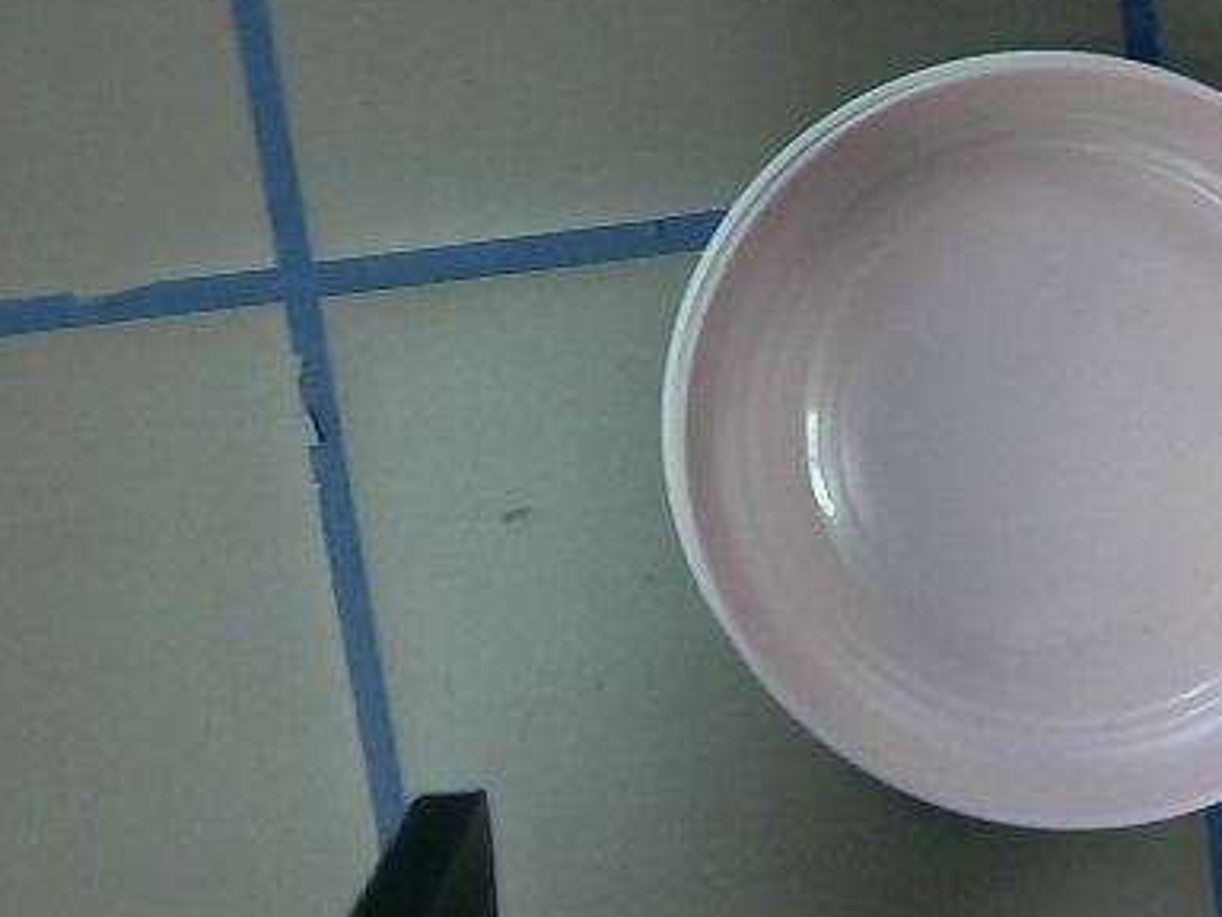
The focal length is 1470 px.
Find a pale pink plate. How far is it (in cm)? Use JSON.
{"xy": [1061, 444], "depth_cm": 43.1}
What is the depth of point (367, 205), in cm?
43.4
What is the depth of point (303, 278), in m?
0.436
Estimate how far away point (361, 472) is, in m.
0.442
